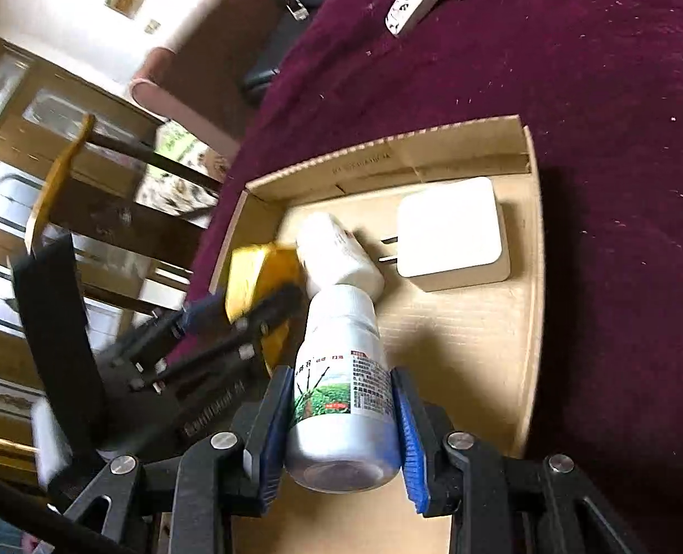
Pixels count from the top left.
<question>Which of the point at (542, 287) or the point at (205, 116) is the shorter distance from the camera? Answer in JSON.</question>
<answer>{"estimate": "point at (542, 287)"}</answer>
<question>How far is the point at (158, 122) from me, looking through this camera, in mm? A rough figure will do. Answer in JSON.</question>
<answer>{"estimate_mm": 2599}</answer>
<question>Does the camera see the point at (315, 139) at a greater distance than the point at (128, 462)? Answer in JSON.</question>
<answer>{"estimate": true}</answer>
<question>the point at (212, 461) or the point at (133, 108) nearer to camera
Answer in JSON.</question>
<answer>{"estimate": "point at (212, 461)"}</answer>
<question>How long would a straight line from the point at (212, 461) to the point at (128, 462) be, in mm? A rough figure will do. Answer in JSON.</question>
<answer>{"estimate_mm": 22}</answer>
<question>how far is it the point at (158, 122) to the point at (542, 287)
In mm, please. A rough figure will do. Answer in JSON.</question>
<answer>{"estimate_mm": 3372}</answer>
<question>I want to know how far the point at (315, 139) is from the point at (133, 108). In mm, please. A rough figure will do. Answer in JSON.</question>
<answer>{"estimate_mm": 3185}</answer>
